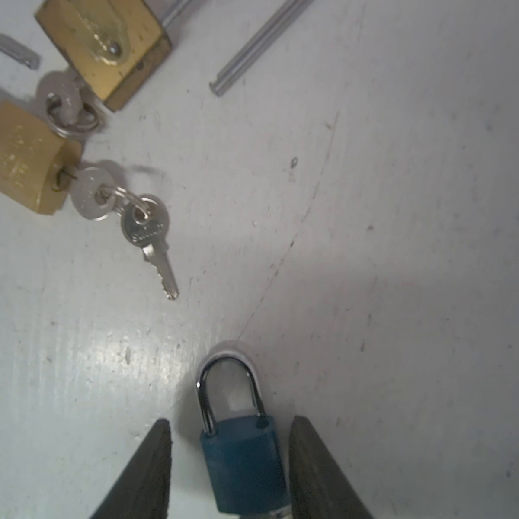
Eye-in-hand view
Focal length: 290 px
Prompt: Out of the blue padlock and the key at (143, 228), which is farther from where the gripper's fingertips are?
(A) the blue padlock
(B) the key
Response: (B)

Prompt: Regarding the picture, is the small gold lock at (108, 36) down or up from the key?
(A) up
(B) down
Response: (A)

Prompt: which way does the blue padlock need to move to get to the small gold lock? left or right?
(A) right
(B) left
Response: (B)

